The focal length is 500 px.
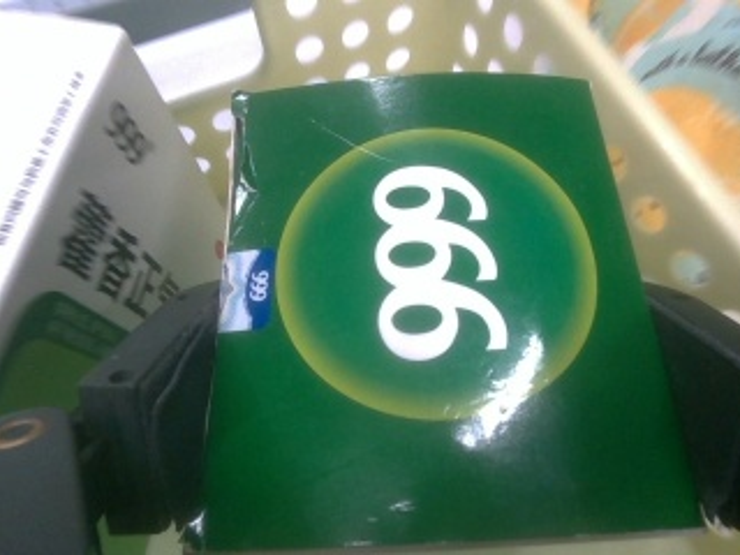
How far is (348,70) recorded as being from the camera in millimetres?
166

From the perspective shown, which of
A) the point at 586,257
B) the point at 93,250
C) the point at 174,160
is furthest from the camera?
the point at 174,160

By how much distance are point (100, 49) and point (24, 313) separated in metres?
0.05

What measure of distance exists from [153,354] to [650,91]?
0.487 feet

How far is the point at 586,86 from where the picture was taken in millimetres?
95

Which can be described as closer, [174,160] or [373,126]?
[373,126]

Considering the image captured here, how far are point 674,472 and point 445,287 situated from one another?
0.04 meters

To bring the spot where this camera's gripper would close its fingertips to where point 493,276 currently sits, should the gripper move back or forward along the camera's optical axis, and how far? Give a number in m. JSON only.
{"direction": "back", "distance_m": 0.032}

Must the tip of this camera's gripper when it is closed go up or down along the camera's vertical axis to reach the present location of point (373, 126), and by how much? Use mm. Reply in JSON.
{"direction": "up", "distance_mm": 36}

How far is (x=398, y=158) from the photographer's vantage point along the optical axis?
91mm

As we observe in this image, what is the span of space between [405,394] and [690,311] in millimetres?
47

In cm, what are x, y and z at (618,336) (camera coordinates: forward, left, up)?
(7.8, -3.9, -0.9)

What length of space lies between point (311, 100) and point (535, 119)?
0.04 m

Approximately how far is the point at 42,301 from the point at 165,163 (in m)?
0.05

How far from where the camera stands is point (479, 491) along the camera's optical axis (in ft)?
0.23

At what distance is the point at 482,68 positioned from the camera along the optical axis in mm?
150

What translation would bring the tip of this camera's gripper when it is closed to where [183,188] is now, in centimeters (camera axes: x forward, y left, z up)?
(2.7, 6.3, 3.2)

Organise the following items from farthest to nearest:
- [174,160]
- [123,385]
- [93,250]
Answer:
1. [174,160]
2. [93,250]
3. [123,385]

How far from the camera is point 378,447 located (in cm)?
7.4

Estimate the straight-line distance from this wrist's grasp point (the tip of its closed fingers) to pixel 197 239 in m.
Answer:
0.08

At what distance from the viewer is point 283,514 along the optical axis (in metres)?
0.07

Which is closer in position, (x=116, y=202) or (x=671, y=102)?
(x=116, y=202)

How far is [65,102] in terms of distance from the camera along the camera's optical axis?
9.6 cm

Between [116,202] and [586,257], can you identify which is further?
[116,202]

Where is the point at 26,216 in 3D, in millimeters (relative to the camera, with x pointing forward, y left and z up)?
(86, 59, 11)

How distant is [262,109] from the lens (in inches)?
3.83

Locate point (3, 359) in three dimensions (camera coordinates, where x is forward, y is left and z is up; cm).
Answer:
(8.3, 6.1, -1.4)
